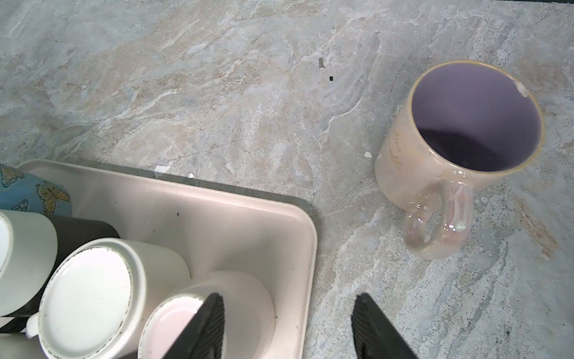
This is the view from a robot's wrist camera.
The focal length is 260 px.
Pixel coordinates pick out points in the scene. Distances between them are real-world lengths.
A straight line from the spot at (279, 332) to the spot at (171, 39) would be 39.6 cm long.
Looking through the camera, the spot at (171, 39) is about 38.2 cm away.
From the lens, the spot at (279, 332) is about 24.8 cm away.
Relative to the camera, the spot at (406, 198) sits at a depth of 24.0 cm.
Out of the spot at (109, 218) and the spot at (293, 58), closest to the camera is the spot at (109, 218).
From the camera's viewpoint, the closer of the spot at (418, 184) and the spot at (56, 9) is the spot at (418, 184).
